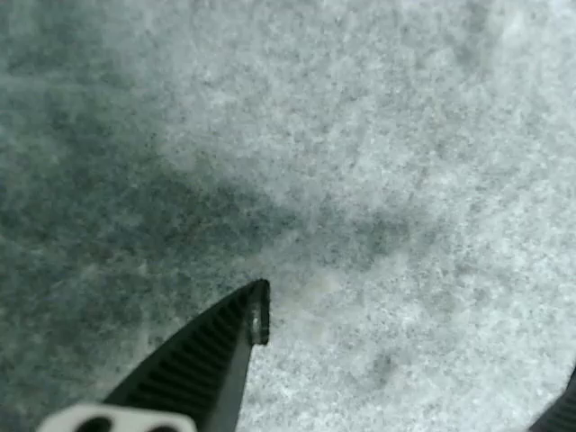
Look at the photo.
Along the camera's viewing axis, the spot at (64, 264) is 5 inches out.
Looking through the camera, the spot at (197, 142) is about 5 inches away.
Comparing how far the spot at (70, 382) and the spot at (393, 266) are from the camera, the farther is the spot at (393, 266).
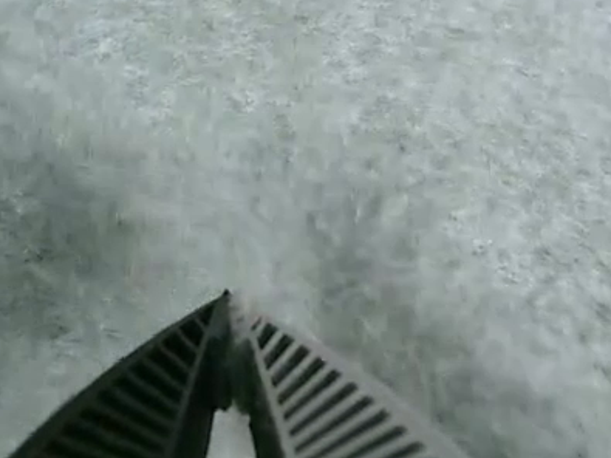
Along the camera's viewing axis, the spot at (399, 430) is 4 inches out.
Looking through the camera, the spot at (183, 144) is about 10 inches away.
Comparing how far the spot at (3, 130) and the spot at (265, 45) are from the camera, the farther is the spot at (265, 45).
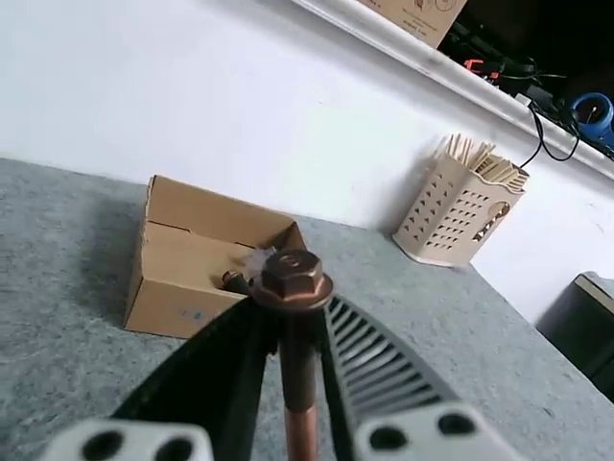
Along the camera's viewing axis, the spot at (245, 361) is 4 inches out.
Looking through the camera, the spot at (573, 113) is about 34 inches away.
Comparing how far the spot at (492, 86) and the spot at (105, 190) are from the camera, the farther is the spot at (492, 86).
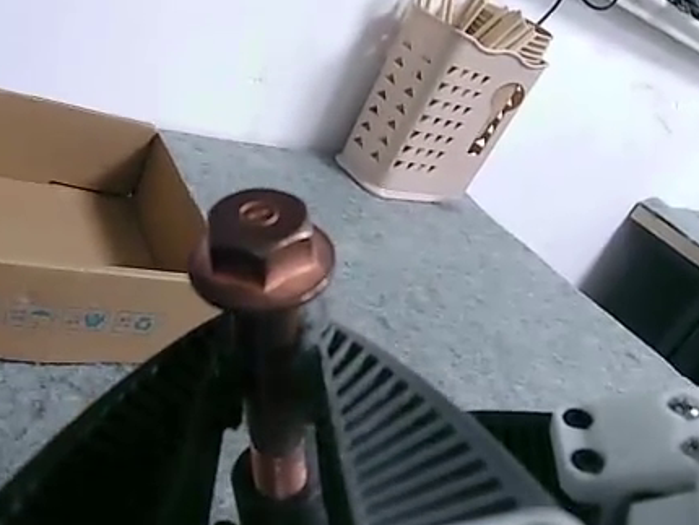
Along the camera's viewing axis, the spot at (205, 147) is 23 inches out.
Looking through the camera, the spot at (538, 429) is about 6 inches away.
Comparing how far the spot at (488, 493) and the spot at (273, 145) are from the camera, the farther is the spot at (273, 145).
